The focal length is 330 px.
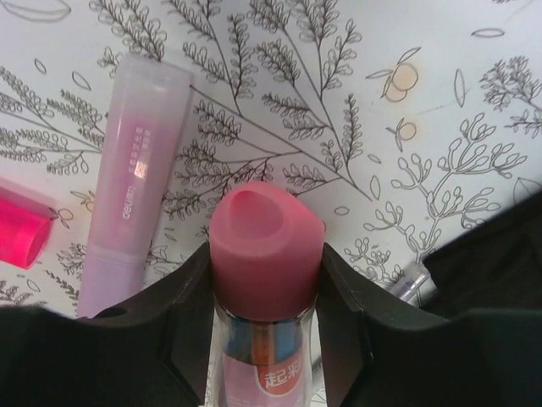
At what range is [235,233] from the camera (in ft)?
0.364

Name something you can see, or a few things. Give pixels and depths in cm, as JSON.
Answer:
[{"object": "pale pink tube", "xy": [131, 161], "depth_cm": 11.4}, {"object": "pink-capped stick", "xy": [265, 229], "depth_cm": 11.0}]

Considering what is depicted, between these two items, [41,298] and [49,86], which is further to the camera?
[41,298]

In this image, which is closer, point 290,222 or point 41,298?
point 290,222

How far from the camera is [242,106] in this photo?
12.1 centimetres

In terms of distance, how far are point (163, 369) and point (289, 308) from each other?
2.18 inches

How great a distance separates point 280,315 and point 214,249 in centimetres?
3.2

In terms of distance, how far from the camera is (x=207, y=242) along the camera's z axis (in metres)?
0.140

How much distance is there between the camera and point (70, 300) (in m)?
0.165

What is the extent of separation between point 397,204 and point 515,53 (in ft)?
0.222

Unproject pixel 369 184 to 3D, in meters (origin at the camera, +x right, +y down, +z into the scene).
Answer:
(0.041, -0.010, 0.139)

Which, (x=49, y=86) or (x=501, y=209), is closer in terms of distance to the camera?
(x=49, y=86)

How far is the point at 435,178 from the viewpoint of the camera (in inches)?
5.47

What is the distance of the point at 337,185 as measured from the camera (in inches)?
5.46

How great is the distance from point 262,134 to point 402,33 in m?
0.059

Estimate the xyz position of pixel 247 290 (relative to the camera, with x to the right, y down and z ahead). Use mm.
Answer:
(-8, 28, 111)

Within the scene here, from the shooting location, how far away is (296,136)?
12.7 cm

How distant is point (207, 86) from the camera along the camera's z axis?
0.117 m
